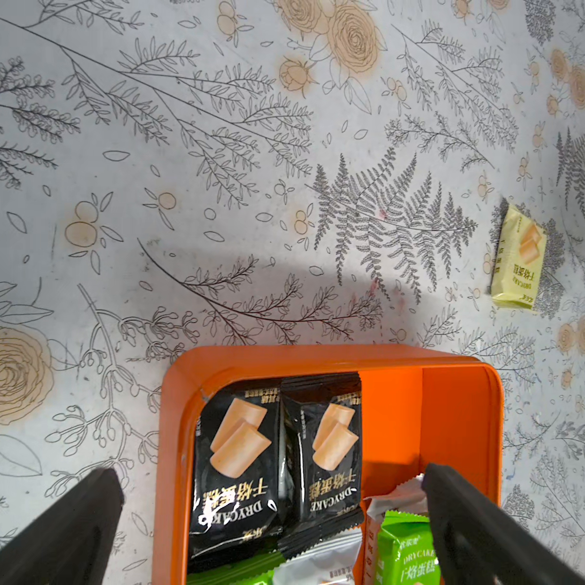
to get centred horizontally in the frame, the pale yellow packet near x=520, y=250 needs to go left.
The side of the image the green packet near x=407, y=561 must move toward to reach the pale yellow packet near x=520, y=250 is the right.
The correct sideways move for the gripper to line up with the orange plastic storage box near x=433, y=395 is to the right.
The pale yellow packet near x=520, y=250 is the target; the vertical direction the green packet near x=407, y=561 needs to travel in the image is up.
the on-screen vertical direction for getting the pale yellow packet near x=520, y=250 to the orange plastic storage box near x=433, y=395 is down
